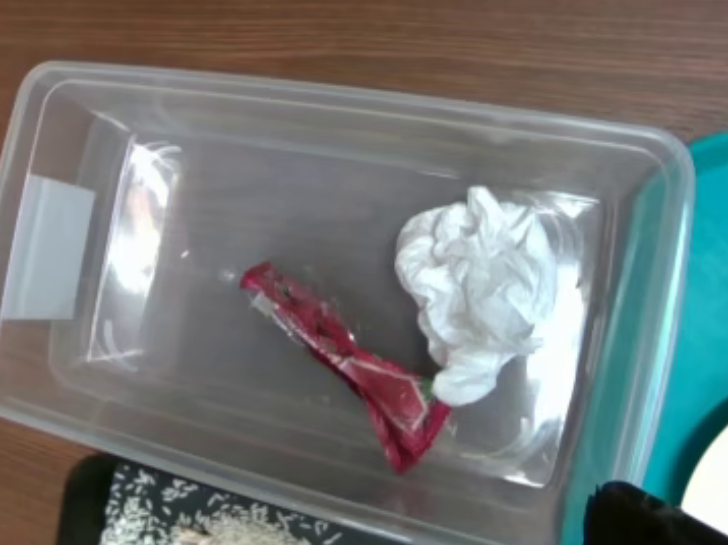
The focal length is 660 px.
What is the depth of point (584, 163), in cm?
29.2
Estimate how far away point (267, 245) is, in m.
0.408
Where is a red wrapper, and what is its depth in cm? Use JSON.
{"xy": [407, 415], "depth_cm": 35.4}
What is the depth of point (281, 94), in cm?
30.5
